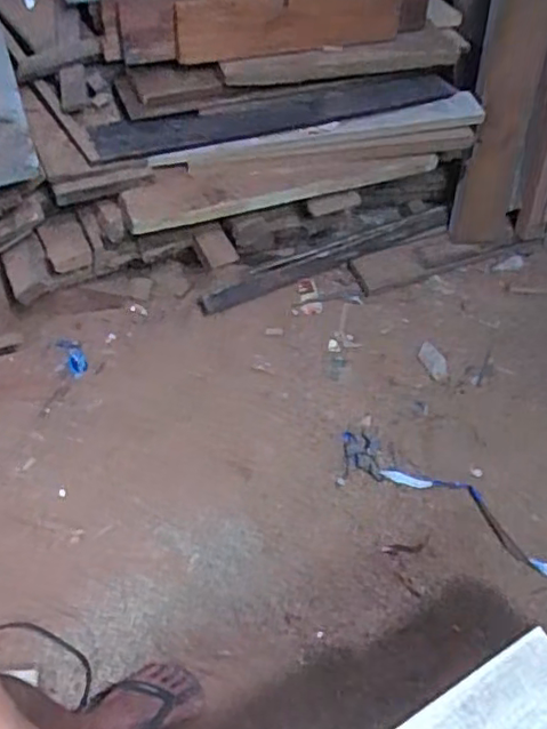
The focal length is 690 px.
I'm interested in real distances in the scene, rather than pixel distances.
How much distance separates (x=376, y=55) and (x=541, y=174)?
1.921ft

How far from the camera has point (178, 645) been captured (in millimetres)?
1252

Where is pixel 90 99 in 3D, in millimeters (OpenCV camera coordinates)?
(-366, -529, 1343)

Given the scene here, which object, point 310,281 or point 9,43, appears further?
point 310,281

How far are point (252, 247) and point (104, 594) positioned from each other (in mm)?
794

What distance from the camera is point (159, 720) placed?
3.813ft

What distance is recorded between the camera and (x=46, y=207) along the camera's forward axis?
132.5 cm

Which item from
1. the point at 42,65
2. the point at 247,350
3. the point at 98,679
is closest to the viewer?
the point at 98,679

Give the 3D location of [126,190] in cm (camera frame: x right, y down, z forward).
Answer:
(-28.1, -33.3, 129.2)

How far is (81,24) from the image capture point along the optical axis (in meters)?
1.39

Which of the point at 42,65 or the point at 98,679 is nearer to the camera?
the point at 98,679

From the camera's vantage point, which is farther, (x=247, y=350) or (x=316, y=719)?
(x=247, y=350)

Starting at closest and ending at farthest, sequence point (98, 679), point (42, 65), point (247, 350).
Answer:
1. point (98, 679)
2. point (42, 65)
3. point (247, 350)

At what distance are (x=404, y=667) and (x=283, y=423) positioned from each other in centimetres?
52.7

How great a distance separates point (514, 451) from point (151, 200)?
0.93 meters

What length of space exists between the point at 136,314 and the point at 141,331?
0.05m

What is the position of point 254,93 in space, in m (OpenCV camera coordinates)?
(-0.039, -0.542, 1.352)

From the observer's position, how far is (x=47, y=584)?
1320 millimetres

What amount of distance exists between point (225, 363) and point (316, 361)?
0.21m

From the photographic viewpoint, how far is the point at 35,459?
1444 millimetres

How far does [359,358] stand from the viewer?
5.376 feet

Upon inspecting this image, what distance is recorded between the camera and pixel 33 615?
4.206 feet

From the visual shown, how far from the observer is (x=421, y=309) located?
5.640 feet
